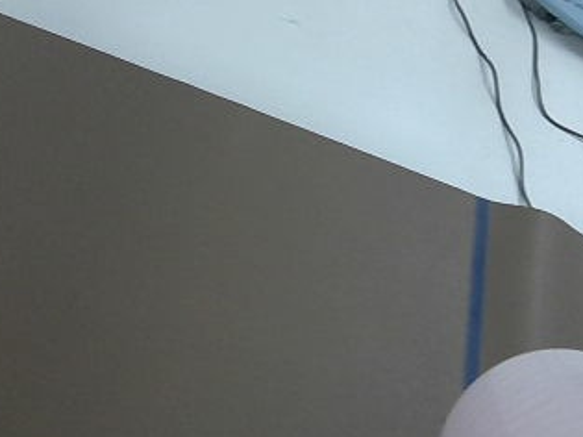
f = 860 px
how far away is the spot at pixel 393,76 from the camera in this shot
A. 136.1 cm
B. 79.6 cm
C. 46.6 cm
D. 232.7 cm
B
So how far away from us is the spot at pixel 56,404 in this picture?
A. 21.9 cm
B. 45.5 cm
B
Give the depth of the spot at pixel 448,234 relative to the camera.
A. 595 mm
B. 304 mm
A
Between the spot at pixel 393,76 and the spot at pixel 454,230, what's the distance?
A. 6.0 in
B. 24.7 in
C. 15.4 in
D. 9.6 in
D
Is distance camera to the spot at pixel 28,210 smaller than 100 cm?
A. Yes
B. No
A
